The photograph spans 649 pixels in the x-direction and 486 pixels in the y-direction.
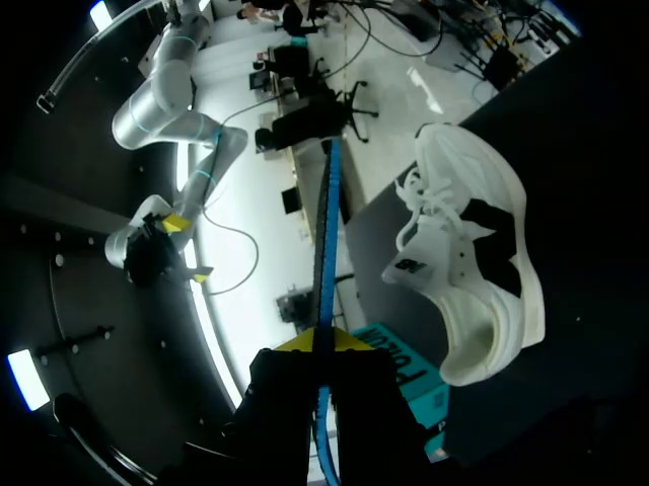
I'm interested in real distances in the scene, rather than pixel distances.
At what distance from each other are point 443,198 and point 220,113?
438.5 centimetres

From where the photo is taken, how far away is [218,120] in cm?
310.4

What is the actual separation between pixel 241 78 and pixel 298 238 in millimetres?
3707

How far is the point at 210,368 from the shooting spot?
2.526 meters

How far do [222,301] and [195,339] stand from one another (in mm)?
774

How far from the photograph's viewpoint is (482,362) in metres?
0.130

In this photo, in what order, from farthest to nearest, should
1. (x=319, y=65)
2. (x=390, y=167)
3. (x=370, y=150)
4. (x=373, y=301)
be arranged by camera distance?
(x=319, y=65) > (x=370, y=150) > (x=390, y=167) > (x=373, y=301)

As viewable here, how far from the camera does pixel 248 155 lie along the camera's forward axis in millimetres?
3111

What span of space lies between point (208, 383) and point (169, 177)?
3.336 m

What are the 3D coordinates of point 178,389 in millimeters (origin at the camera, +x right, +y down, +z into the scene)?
(-2239, 2164, 2167)

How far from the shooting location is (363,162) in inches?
89.64

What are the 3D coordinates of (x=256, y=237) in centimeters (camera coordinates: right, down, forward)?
(-102.3, -16.2, 306.4)

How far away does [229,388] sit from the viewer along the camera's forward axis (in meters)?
2.475

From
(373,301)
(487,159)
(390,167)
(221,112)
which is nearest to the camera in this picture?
(487,159)

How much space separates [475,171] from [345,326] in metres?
3.271

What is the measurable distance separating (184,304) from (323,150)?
3.264 meters

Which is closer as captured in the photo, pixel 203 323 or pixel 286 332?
pixel 203 323

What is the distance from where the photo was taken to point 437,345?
35.7 cm

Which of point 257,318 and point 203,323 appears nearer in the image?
point 203,323

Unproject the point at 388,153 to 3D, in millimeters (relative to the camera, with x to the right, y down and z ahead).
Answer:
(564, -841, 1708)

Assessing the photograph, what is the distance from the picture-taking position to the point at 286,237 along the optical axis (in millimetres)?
3108

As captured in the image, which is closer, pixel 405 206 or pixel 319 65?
pixel 405 206

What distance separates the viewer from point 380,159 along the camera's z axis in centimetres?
188.3
